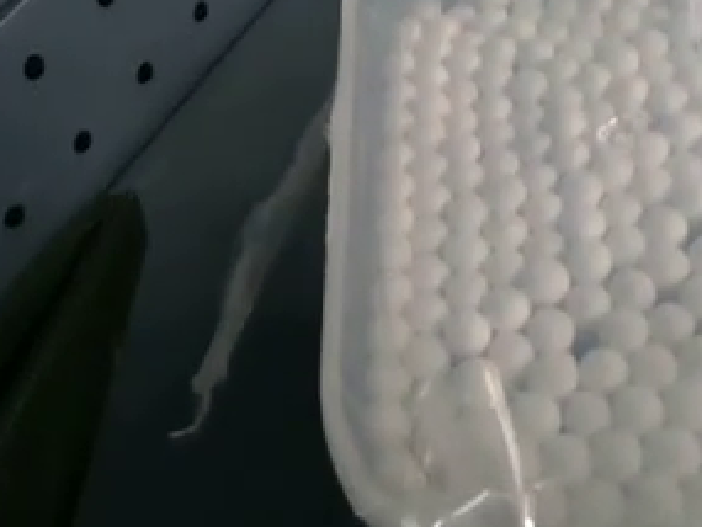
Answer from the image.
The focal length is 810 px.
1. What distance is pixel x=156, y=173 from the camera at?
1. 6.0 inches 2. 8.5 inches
2. 8.5 inches
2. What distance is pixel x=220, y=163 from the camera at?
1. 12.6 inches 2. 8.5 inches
2. 8.5 inches
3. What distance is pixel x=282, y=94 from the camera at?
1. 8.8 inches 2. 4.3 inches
1. 8.8 inches
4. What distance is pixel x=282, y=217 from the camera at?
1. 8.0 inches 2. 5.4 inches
1. 8.0 inches
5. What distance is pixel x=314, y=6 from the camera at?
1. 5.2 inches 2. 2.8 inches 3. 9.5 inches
3. 9.5 inches
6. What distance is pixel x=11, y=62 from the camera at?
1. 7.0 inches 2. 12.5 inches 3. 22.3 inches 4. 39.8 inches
1. 7.0 inches
